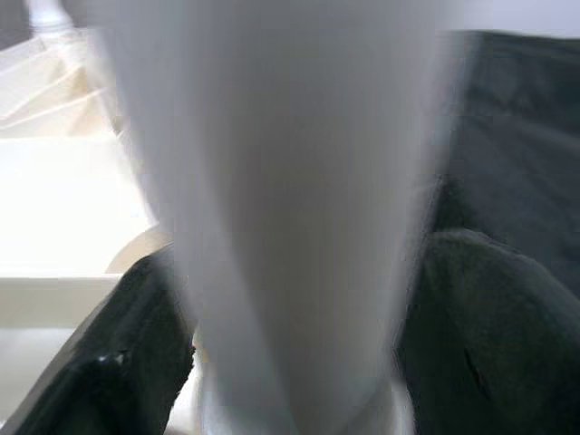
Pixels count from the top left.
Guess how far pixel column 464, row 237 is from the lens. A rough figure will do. Approximately 8 cm.
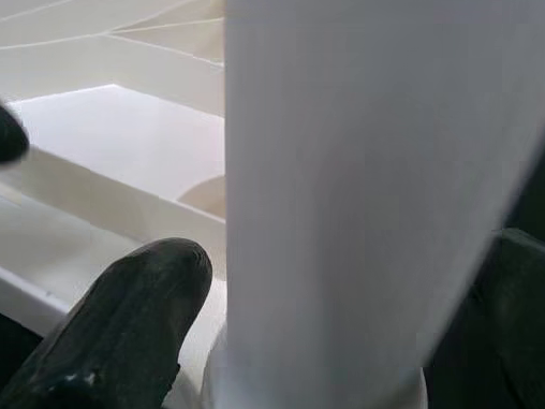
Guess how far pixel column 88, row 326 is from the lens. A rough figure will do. Approximately 6 cm.
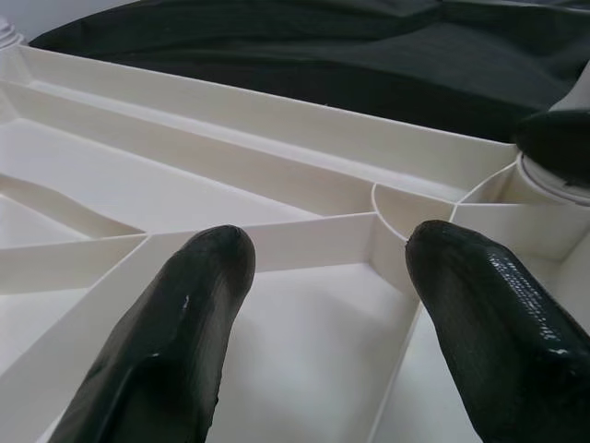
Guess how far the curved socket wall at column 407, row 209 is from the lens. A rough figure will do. Approximately 16 cm.
